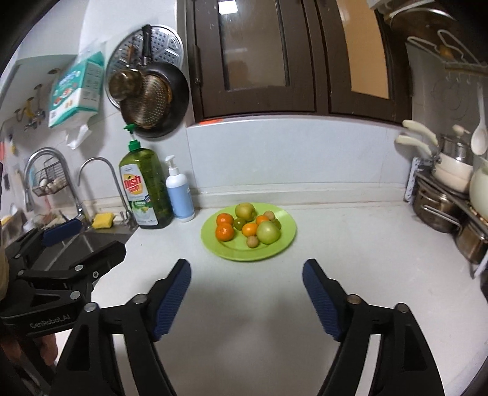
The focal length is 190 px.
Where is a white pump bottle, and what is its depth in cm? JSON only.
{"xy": [179, 192], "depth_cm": 46.8}
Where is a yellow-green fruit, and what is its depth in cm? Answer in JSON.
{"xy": [244, 211], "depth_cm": 46.1}
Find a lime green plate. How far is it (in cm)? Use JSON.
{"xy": [283, 245], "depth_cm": 37.6}
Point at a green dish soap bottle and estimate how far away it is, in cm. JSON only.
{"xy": [145, 189], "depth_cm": 43.1}
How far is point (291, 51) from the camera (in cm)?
39.2
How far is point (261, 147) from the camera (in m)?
0.49
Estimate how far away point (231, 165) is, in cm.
52.1
